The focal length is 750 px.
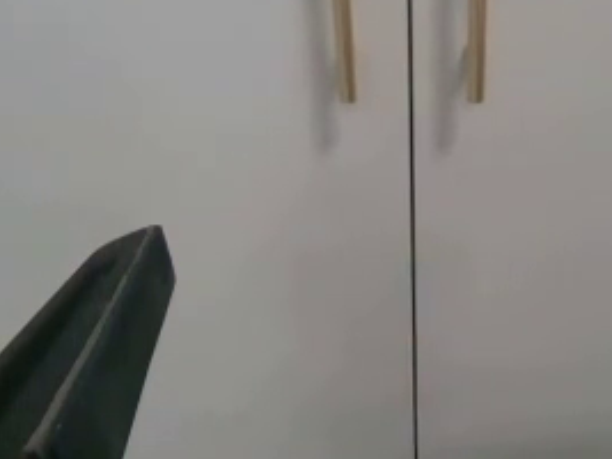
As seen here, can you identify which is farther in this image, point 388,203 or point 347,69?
point 388,203

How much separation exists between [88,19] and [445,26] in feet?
0.775

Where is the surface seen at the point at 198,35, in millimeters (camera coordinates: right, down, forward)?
(-69, -128, 517)

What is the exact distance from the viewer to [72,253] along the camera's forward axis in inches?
24.38

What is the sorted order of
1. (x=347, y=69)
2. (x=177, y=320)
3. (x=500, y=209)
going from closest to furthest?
(x=347, y=69), (x=500, y=209), (x=177, y=320)

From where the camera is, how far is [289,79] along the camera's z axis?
1.721 ft

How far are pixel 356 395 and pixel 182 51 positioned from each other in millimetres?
334

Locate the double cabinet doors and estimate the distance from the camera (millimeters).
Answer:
[411, 180], 554 millimeters

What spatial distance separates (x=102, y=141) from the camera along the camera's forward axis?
56.6 cm

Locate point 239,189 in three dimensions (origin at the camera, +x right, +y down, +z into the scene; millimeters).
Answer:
(-47, -29, 574)

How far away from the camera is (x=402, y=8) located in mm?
490

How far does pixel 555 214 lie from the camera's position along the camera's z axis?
553 millimetres

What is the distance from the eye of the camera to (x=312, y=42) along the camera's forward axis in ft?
1.671

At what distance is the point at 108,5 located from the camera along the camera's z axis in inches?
20.24

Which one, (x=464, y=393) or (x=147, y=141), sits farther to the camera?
(x=464, y=393)

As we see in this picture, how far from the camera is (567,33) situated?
0.484m

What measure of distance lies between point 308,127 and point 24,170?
21.8 cm

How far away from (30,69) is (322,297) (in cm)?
27.0
